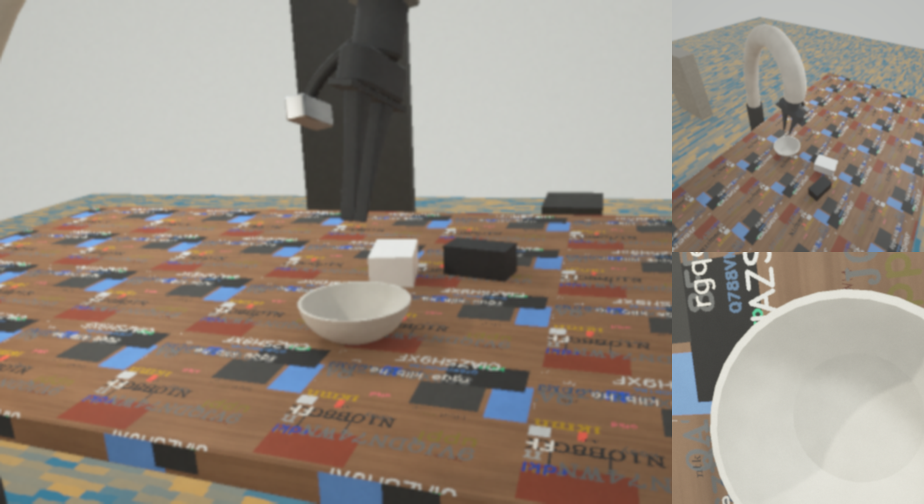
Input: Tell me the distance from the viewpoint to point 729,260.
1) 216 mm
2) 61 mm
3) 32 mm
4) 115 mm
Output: 1)
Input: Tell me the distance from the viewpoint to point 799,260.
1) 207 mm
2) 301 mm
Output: 1)
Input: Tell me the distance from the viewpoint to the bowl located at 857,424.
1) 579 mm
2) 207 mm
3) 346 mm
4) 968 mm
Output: 2)
